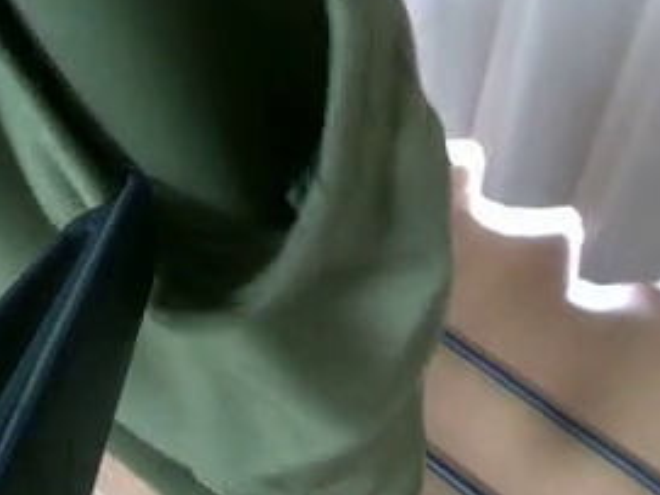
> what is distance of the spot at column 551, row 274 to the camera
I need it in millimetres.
1153 mm.
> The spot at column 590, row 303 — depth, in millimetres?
Estimated at 1124 mm.
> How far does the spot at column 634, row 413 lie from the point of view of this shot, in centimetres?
Its depth is about 104.3 cm.
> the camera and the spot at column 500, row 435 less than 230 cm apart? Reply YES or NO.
YES
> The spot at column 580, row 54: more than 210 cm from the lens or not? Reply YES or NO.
NO
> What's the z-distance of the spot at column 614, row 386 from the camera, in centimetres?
106.3 cm, roughly.
